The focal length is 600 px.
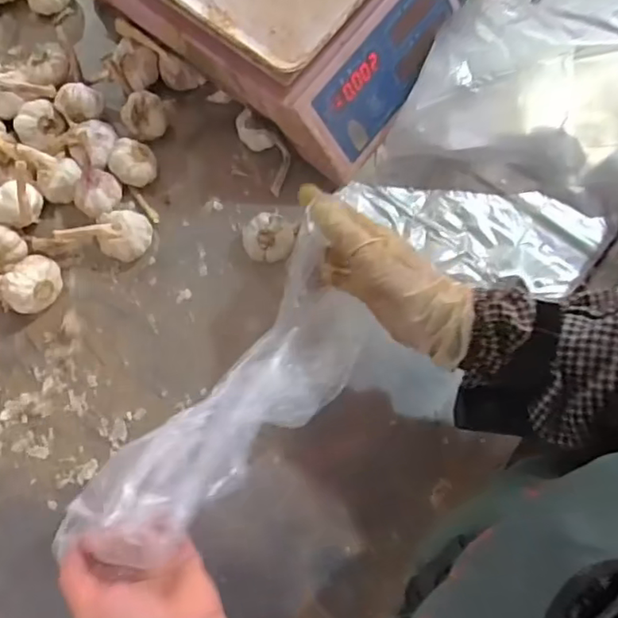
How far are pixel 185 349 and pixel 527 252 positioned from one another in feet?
1.094

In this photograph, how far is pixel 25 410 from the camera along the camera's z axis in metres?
0.531

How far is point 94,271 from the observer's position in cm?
55.9

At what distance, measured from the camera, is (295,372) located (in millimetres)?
482

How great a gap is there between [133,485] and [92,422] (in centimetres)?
14.9

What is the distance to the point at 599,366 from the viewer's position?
385mm

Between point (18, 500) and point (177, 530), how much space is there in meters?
0.208

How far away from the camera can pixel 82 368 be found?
540 mm

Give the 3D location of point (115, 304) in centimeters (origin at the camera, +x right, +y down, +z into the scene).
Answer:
(-18.4, -0.4, 55.1)

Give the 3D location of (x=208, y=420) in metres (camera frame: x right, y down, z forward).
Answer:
(-0.077, 0.085, 0.453)

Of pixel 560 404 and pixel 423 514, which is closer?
pixel 560 404

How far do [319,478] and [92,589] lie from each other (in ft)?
0.739

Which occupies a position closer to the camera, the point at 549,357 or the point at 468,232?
the point at 549,357

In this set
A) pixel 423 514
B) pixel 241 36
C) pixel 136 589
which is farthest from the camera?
pixel 423 514

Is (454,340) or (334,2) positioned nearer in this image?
(454,340)

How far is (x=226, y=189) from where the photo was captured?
580 mm

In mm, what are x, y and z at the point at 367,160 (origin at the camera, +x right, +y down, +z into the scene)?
(54, -140, 562)

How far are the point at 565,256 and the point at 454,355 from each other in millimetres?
223

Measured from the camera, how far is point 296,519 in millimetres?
543

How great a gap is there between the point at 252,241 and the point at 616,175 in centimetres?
33.2

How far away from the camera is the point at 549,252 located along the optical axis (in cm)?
58.0

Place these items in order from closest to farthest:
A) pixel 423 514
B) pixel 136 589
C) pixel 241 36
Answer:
pixel 136 589 → pixel 241 36 → pixel 423 514

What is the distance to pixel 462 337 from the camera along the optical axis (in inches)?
16.19
